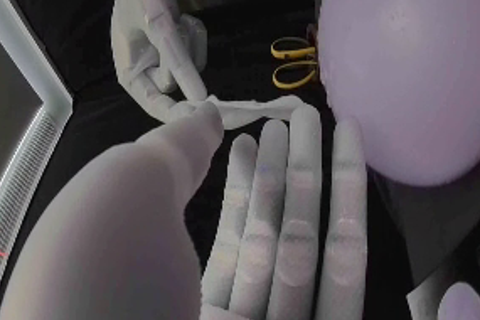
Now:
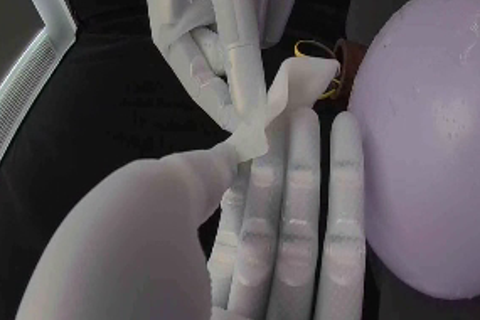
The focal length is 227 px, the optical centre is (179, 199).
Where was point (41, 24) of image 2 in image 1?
[39, 102]
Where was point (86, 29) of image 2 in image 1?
[82, 98]
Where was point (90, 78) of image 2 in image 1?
[92, 142]
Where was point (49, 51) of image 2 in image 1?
[50, 126]
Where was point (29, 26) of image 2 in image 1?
[28, 105]
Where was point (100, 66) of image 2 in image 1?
[100, 129]
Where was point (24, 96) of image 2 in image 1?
[32, 172]
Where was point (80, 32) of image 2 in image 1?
[76, 103]
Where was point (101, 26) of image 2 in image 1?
[95, 92]
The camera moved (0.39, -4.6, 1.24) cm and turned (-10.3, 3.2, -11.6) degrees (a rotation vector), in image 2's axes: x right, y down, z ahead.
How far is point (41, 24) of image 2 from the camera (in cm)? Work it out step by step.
In image 1: (39, 102)
Lens distortion: too large to triangulate
Depth ≈ 106.7 cm
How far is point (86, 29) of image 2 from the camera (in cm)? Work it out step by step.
In image 1: (82, 98)
Lens distortion: too large to triangulate
Depth ≈ 125.0 cm
